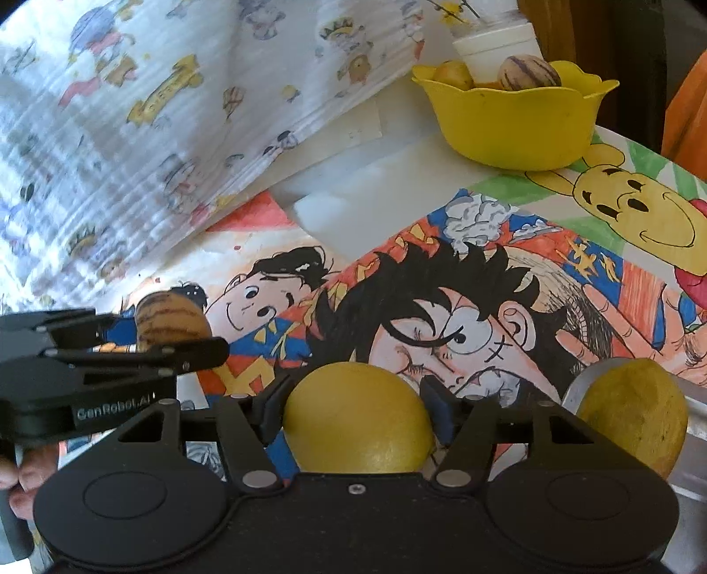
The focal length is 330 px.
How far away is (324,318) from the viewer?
22.0cm

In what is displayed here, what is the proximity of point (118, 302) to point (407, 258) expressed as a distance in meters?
0.305

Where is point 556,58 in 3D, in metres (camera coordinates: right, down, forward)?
(0.255, -0.317, 0.275)

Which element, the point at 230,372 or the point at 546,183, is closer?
the point at 230,372

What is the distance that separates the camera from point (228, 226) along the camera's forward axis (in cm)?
31.9

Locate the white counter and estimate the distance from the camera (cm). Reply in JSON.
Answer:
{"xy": [367, 186], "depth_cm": 32.9}

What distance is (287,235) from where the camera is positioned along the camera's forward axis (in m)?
0.308

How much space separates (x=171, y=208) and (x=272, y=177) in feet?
0.360

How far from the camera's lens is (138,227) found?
0.239 meters

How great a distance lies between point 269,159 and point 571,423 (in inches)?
12.11

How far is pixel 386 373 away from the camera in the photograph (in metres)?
0.117

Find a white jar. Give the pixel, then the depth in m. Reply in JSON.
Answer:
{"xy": [495, 47], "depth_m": 0.199}

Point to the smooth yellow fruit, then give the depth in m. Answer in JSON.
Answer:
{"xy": [357, 424], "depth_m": 0.100}

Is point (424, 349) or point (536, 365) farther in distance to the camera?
point (424, 349)

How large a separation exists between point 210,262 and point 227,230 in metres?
0.039

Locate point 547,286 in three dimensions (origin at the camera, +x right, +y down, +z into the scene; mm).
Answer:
(122, -12, 187)

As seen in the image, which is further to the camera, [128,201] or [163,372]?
[128,201]

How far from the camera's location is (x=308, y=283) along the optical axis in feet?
0.824

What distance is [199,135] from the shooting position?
22.6cm

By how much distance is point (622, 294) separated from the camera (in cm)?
15.7
